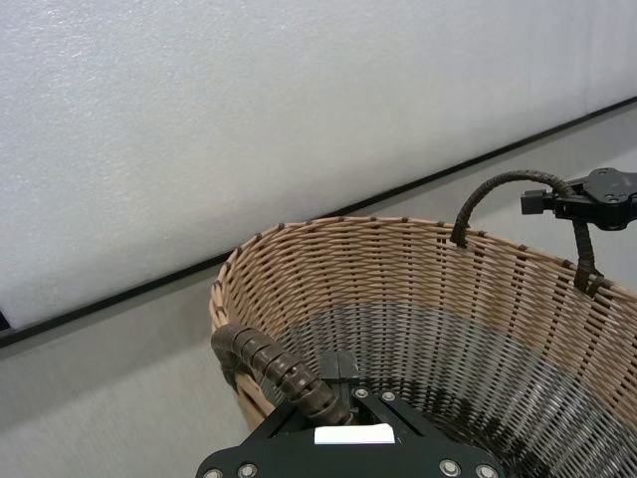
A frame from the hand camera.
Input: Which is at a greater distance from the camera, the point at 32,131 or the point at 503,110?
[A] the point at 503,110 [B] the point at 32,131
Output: A
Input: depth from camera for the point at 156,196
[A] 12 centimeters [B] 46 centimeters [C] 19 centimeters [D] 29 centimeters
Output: B
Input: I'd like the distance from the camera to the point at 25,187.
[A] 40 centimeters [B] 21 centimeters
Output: A
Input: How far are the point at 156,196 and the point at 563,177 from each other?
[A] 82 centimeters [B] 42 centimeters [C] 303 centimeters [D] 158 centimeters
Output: A
